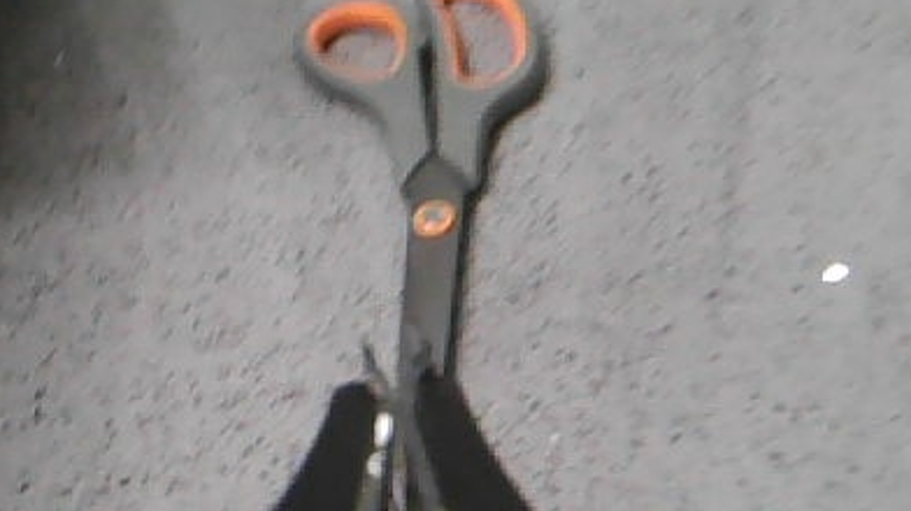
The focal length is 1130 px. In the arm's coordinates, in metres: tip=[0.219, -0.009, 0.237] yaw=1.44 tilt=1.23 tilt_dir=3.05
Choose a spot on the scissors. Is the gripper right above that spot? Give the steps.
Scissors: at (426, 87)
Spot straight below the gripper: below the image
Gap right in the image ≈ -0.002 m
Gap up in the image ≈ 0.213 m
Image right, in the arm's axes = (cos(yaw), sin(yaw)) = (cos(1.44), sin(1.44)) = (0.130, 0.991)
Image up, in the arm's axes = (-sin(yaw), cos(yaw)) = (-0.991, 0.130)
Move = gap right · image right + gap up · image up = -0.002 · (0.130, 0.991) + 0.213 · (-0.991, 0.130) = (-0.211, 0.026) m
New position = tip + move = (0.219, -0.009) + (-0.211, 0.026) = (0.008, 0.017) m
Distance to move = √((-0.211)² + 0.026²) = 0.213 m
Lined up (within 0.02 m)? 0.213 ≥ 0.02, so no
